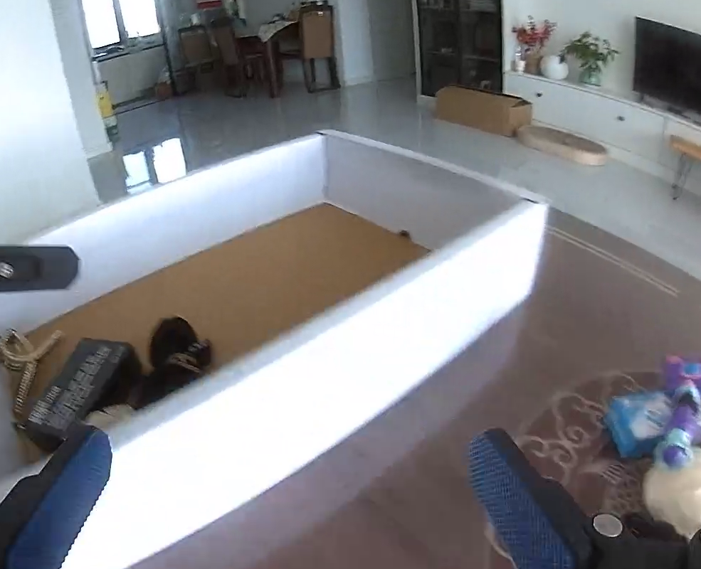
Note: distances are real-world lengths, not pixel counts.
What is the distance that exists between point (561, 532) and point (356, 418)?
0.22m

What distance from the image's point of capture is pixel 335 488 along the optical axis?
0.25 metres

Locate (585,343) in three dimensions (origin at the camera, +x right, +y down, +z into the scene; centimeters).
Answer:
(21.2, 4.9, 35.0)

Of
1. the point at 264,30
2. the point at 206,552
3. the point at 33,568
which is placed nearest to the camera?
the point at 33,568

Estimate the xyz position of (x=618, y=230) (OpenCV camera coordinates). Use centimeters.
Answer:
(119.0, -24.8, 166.8)

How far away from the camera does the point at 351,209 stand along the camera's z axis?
554 mm

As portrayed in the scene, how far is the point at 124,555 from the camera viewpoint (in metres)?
0.19

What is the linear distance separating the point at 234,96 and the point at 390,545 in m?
4.77

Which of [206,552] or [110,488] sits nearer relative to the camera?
[110,488]

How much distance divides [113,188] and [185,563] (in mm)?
2585

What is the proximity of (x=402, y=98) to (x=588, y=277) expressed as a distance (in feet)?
11.82

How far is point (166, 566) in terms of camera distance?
0.653ft

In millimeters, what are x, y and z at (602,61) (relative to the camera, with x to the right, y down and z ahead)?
(1712, -1460, 2273)

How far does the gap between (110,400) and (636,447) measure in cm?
37.6

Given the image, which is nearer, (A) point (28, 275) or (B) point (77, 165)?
(A) point (28, 275)

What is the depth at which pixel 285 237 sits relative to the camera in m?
0.51

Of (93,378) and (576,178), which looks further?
(576,178)

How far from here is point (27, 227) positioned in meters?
1.66

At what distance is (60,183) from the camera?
5.621ft

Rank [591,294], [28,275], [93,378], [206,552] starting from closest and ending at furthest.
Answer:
[28,275], [206,552], [93,378], [591,294]

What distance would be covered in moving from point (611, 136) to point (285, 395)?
2.91m

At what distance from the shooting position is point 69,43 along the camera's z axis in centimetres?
244.1

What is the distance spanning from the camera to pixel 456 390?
31.6 cm
